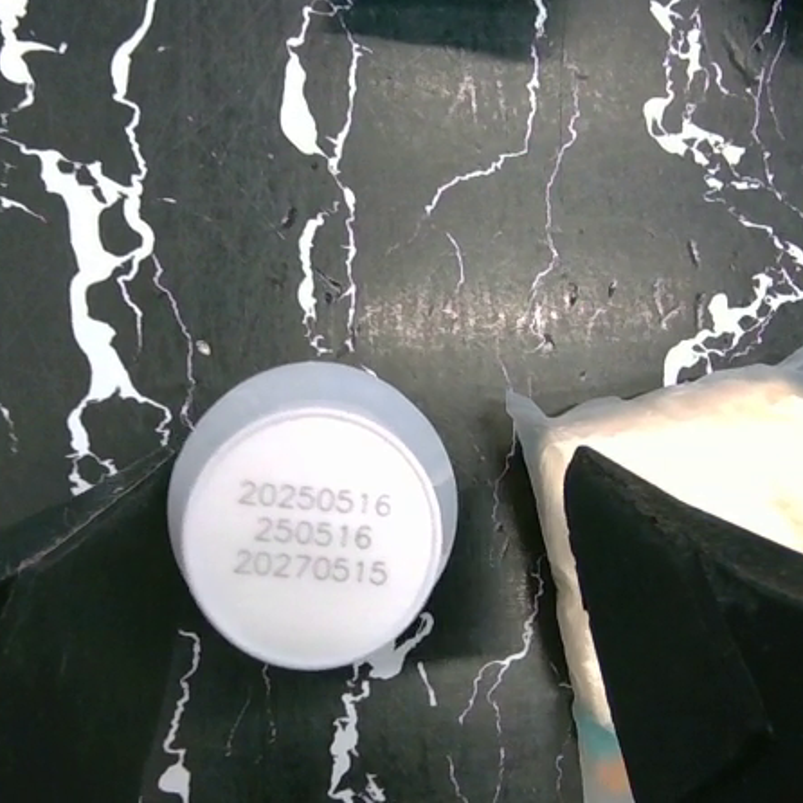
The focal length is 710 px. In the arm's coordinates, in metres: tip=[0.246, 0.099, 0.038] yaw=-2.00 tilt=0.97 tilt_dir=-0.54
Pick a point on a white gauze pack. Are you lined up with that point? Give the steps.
White gauze pack: pixel (742, 443)
Where the gripper would land if it went straight down: (383, 465)
Offset right in the image ≈ 0.086 m
Offset up in the image ≈ 0.004 m
Image right, in the arm's axes = (cos(yaw), sin(yaw)) = (cos(-2.00), sin(-2.00)) = (-0.416, -0.909)
Image up, in the arm's axes = (-sin(yaw), cos(yaw)) = (0.909, -0.416)
Move = offset right · image right + offset up · image up = 0.086 · (-0.416, -0.909) + 0.004 · (0.909, -0.416) = (-0.032, -0.080) m
Goal = tip + move = (0.246, 0.099) + (-0.032, -0.080) = (0.214, 0.019) m
Length of the move = √((-0.032)² + (-0.080)²) = 0.086 m
Lined up (within 0.02 m)? 0.086 ≥ 0.02, so no
